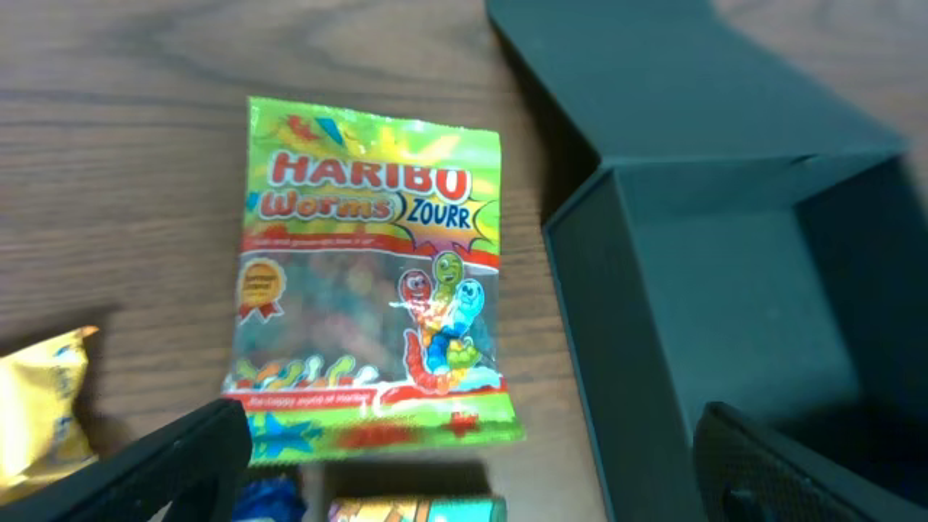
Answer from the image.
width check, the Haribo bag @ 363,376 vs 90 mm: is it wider Yes.
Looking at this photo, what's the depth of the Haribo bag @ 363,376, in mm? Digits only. 219
